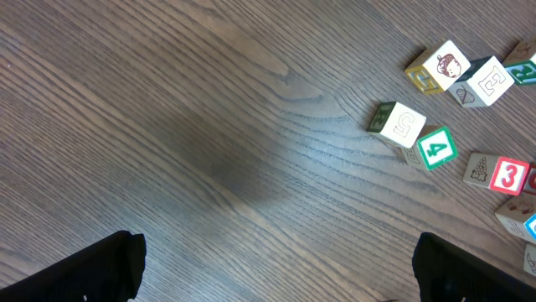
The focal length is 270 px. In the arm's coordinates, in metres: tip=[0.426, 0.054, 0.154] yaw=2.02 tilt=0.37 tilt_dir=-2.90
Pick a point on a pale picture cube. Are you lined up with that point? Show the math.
Pale picture cube: pixel (487, 80)
Where the gripper would land: (254, 172)
Error right in the picture ≈ 0.192 m
Error up in the picture ≈ 0.081 m
Picture right, in the arm's axes = (cos(yaw), sin(yaw)) = (cos(2.02), sin(2.02)) = (-0.434, 0.901)
Picture up, in the arm's axes = (-sin(yaw), cos(yaw)) = (-0.901, -0.434)
Move = error right × picture right + error up × picture up = 0.192 × (-0.434, 0.901) + 0.081 × (-0.901, -0.434) = (-0.156, 0.138) m
Goal = tip + move = (0.426, 0.054) + (-0.156, 0.138) = (0.270, 0.192) m
Distance to move = √((-0.156)² + 0.138²) = 0.208 m
Lined up (within 0.02 m)? 0.208 ≥ 0.02, so no
